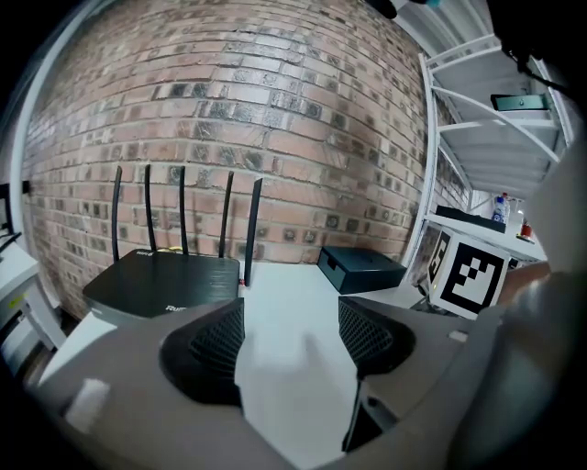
Need depth of the spot at <326, 108> from the camera. Report lengths in inches.
Answer:
12.2
Can you tell me which is farther away, the spot at <217, 204> or the spot at <388, 183>?
Answer:
spot at <388, 183>
Find the depth of the spot at <175, 173>. Report lengths in inches.
Answer:
10.6
What distance is there between the spot at <175, 173> and the spot at <326, 108>? Report lengths in inches.
Answer:
17.2
How far away from the viewer does the spot at <303, 191> sit? Report lengths in inches.
Answer:
14.3
Depth estimate for the spot at <305, 257>, please. Report lengths in inches.
Answer:
16.5
what depth is the spot at <359, 196> at
Report lengths in inches.
Answer:
16.1
